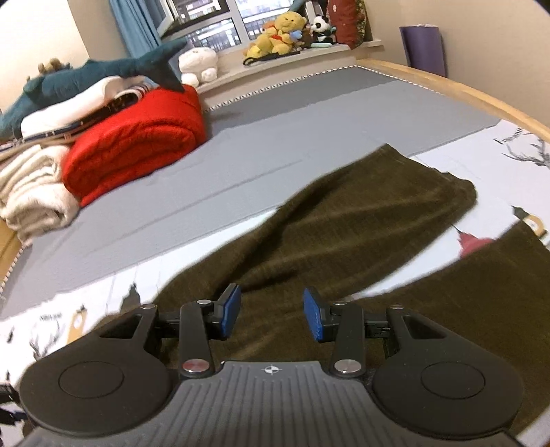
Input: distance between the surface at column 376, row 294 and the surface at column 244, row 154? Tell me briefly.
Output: Estimated: 515 mm.
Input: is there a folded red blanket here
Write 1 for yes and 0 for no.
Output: 1
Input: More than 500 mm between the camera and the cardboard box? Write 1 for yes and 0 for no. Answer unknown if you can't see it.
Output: unknown
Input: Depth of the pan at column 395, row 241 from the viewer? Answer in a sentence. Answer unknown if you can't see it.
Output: unknown
